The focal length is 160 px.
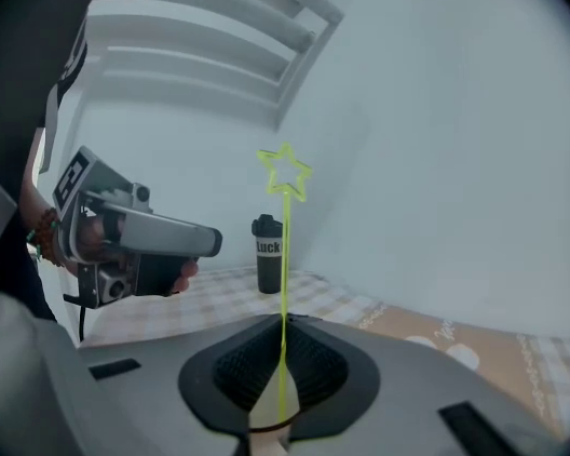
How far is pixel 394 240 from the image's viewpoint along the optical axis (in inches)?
14.21

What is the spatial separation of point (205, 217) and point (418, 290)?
766 millimetres

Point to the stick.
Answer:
[284, 284]

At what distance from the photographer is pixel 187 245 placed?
0.365 feet

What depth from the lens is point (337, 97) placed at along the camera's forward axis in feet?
1.61

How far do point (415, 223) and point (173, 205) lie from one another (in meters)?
0.81

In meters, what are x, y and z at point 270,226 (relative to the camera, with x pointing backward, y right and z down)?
(-0.422, -0.038, -0.004)

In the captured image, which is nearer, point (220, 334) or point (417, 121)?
point (220, 334)

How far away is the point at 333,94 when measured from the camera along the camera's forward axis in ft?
1.66

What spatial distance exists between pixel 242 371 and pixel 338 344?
0.04 metres

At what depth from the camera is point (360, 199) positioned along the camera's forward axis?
0.45 meters

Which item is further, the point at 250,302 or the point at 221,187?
the point at 221,187

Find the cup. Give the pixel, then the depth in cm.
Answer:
[269, 266], 42.8 cm

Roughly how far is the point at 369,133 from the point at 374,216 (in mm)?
243

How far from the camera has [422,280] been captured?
0.30 m

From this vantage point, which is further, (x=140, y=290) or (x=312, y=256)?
(x=312, y=256)

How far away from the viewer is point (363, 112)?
0.42m

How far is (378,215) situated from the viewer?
1.307ft

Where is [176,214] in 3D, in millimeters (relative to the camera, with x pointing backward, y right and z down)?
(-597, -445, -59)
